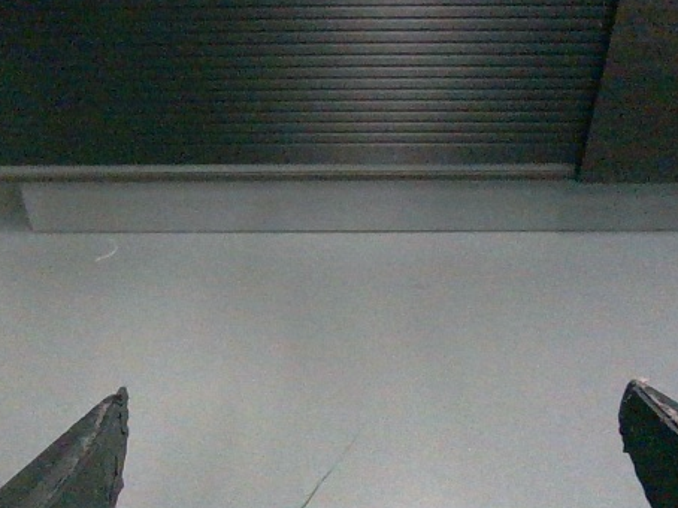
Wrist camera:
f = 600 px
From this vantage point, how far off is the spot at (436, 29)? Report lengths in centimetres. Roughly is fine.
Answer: about 116cm
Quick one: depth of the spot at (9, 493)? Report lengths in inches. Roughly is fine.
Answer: about 3in
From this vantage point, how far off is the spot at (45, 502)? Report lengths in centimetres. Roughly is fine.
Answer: about 7cm
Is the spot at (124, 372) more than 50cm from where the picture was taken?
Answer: yes
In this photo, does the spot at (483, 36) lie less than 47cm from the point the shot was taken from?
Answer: no
